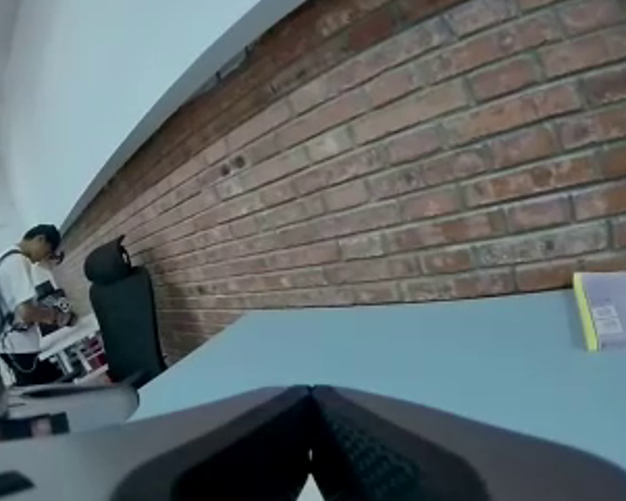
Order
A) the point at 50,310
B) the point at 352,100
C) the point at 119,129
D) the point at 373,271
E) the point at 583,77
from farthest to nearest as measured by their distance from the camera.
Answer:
1. the point at 50,310
2. the point at 119,129
3. the point at 373,271
4. the point at 352,100
5. the point at 583,77

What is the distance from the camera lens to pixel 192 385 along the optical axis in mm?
649

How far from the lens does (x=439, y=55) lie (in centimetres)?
46.2

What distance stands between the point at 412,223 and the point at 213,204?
24.33 inches

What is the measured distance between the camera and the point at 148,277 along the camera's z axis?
113.4cm

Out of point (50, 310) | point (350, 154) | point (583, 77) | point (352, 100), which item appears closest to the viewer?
point (583, 77)

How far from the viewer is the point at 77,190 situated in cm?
130.9

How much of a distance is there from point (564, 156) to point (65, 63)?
5.701 feet

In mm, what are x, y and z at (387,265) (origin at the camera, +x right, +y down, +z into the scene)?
(164, 32, 673)

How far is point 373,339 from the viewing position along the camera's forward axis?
589 mm

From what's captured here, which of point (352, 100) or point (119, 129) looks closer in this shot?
point (352, 100)

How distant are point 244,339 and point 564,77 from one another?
2.876 ft

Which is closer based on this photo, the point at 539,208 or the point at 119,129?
the point at 539,208

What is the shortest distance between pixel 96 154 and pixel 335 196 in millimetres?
1000

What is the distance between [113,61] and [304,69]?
66.6 centimetres

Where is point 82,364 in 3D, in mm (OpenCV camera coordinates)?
(-1325, 667, 1527)

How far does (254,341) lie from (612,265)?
2.548 feet

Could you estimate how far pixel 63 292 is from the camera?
10.486 ft

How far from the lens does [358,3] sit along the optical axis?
19.51 inches

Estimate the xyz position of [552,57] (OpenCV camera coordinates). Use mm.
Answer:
(372, -299, 365)

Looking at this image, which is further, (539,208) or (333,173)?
(333,173)

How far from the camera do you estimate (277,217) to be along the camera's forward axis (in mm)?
810

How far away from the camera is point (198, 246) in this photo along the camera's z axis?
1.073 m
